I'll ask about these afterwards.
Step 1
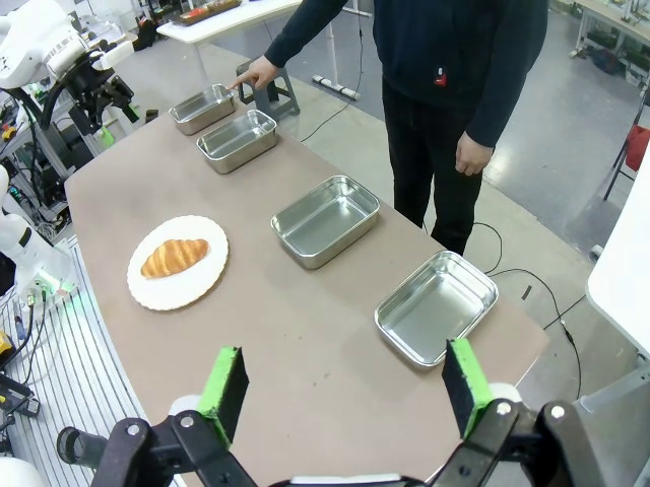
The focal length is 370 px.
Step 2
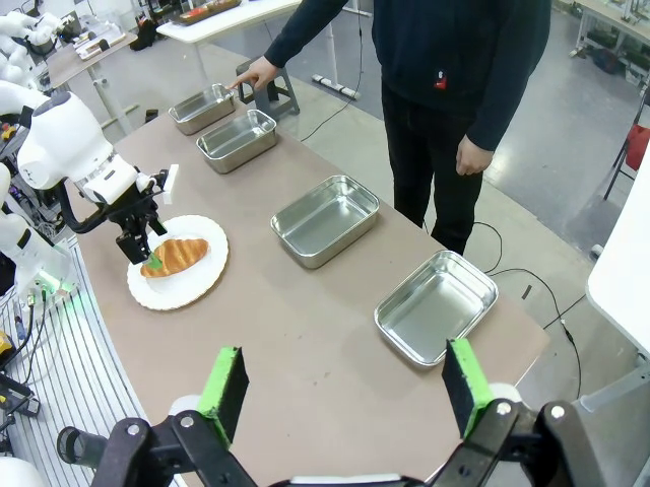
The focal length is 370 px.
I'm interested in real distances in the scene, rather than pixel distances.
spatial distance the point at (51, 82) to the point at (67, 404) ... 1758 mm
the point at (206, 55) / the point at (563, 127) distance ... 3411 mm
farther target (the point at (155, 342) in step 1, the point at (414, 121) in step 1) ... the point at (414, 121) in step 1
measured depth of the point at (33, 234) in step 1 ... 748 mm
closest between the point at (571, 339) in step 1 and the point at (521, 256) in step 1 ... the point at (571, 339) in step 1
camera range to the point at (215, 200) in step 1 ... 792 mm
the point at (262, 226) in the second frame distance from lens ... 728 mm
